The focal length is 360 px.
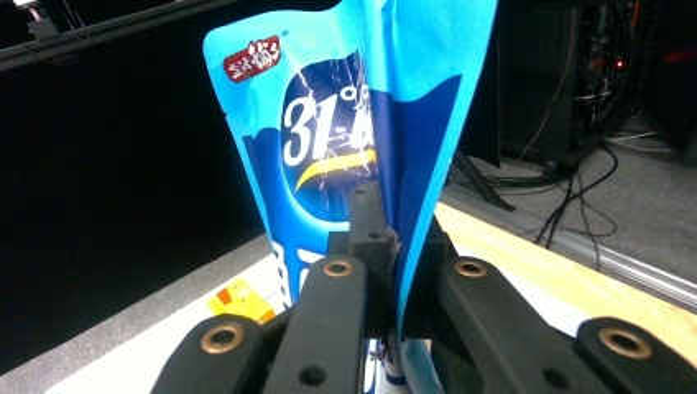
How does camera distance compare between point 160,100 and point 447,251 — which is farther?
point 160,100

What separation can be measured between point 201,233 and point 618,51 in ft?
6.131

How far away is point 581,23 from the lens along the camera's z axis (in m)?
1.130

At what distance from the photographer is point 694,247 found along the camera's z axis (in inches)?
42.93

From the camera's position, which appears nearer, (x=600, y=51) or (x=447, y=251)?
(x=447, y=251)

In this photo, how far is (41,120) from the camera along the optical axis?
0.892 metres

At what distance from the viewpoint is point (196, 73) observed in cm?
102.4

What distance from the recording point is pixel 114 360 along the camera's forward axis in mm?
448

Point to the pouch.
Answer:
(362, 123)

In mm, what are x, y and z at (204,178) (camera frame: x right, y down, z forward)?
(-480, -61, 1197)

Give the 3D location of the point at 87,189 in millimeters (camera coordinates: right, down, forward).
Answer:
(-754, -20, 1029)

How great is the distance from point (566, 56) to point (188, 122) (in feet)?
4.095

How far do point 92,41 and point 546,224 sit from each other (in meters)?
1.495

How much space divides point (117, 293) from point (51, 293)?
182mm

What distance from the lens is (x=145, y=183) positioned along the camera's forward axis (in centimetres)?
110.6

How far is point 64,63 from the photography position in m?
0.848

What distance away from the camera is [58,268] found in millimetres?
1103

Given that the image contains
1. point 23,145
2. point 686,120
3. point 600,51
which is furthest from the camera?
point 600,51
